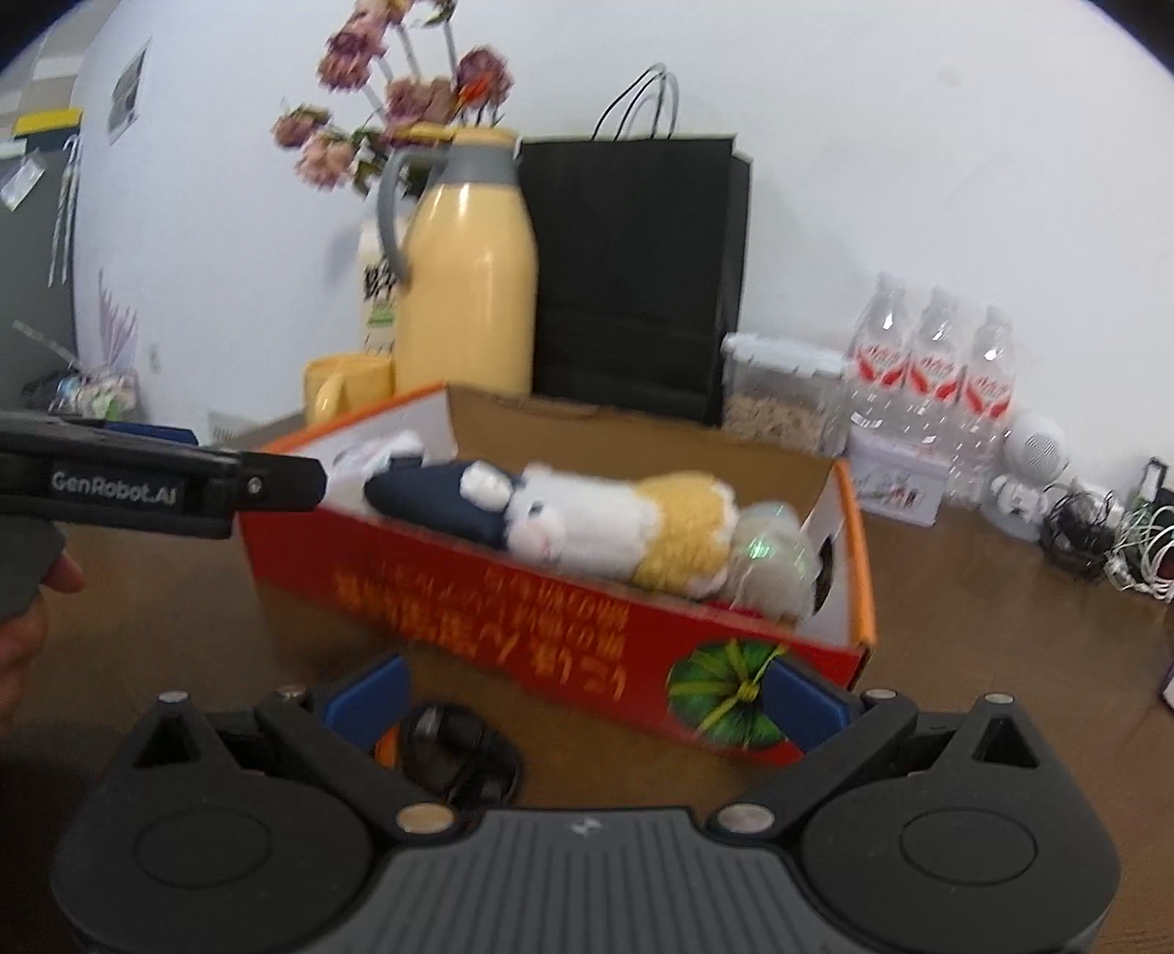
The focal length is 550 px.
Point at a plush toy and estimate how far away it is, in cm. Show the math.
Location: (662, 534)
Edges: (511, 498), (729, 542)
Span in pixels = sqrt((729 - 511)^2 + (542 - 498)^2) = 222 px
True span ≈ 11.3 cm
Depth = focal length * true span / span in pixels = 550 * 11.3 / 222 = 28.0 cm
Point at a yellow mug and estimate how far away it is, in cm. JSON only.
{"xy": [340, 382], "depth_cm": 46.0}
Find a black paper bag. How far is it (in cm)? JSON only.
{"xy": [637, 223], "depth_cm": 48.5}
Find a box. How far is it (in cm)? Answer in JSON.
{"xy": [899, 481], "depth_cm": 44.8}
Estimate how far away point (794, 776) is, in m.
0.065
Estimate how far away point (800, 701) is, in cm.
11.0
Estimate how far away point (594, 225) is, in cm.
50.8
